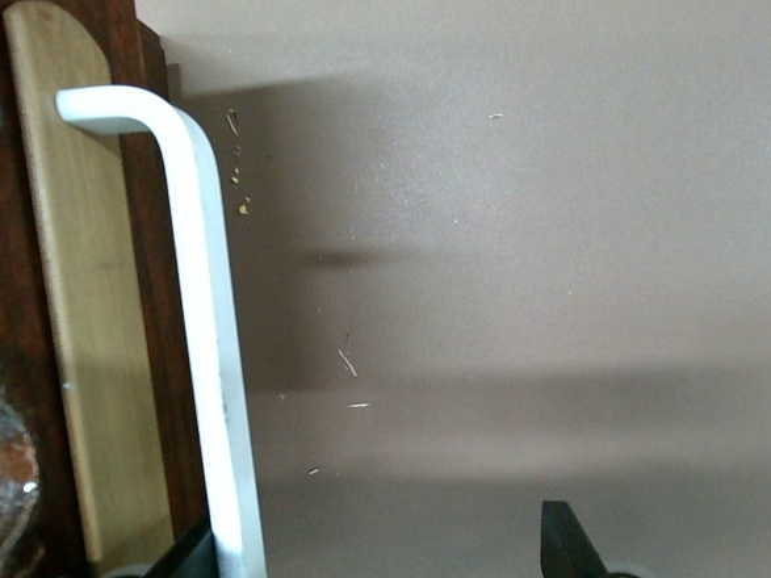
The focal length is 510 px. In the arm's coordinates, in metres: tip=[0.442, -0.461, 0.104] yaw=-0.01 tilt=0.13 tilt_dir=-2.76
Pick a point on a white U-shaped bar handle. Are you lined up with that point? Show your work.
White U-shaped bar handle: pixel (197, 329)
Going straight down, the gripper lands at: (429, 409)
Error right in the image ≈ -0.041 m
Error up in the image ≈ 0.066 m
Image right, in the arm's axes = (cos(yaw), sin(yaw)) = (cos(-0.01), sin(-0.01)) = (1.000, -0.010)
Image up, in the arm's axes = (-sin(yaw), cos(yaw)) = (0.010, 1.000)
Move = error right × image right + error up × image up = -0.041 × (1.000, -0.010) + 0.066 × (0.010, 1.000) = (-0.040, 0.066) m
Target = tip + move = (0.442, -0.461) + (-0.040, 0.066) = (0.402, -0.395) m
Length of the move = √((-0.040)² + 0.066²) = 0.077 m
Lined up (within 0.02 m)? 0.077 ≥ 0.02, so no
